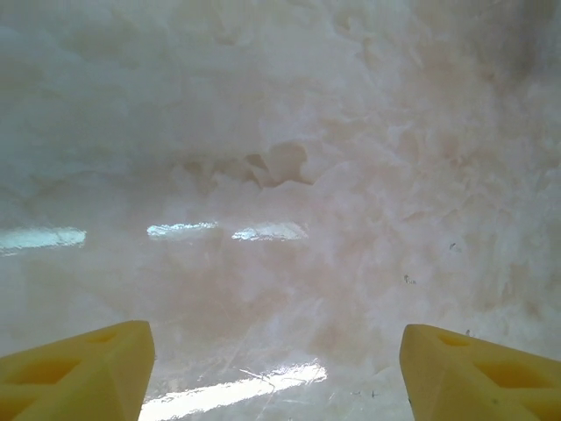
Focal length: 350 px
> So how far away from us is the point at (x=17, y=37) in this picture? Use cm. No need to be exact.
approximately 16 cm
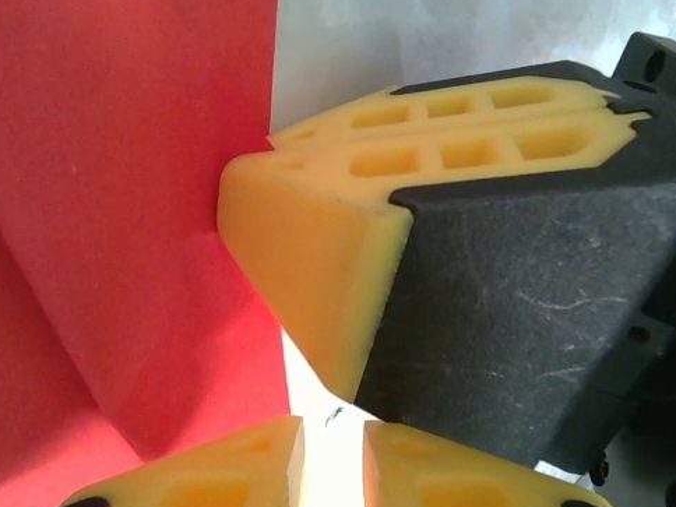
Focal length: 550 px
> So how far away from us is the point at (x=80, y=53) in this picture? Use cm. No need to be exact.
approximately 7 cm
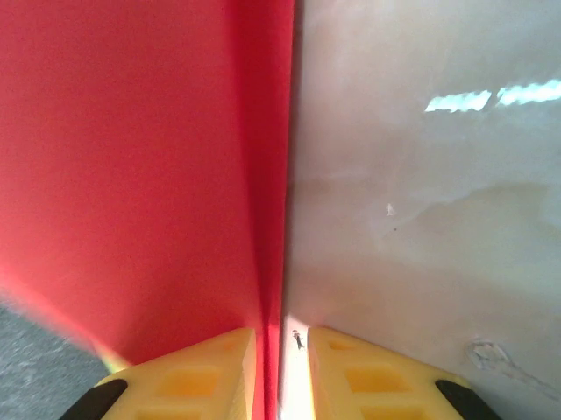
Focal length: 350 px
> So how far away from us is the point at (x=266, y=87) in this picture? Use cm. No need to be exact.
approximately 7 cm
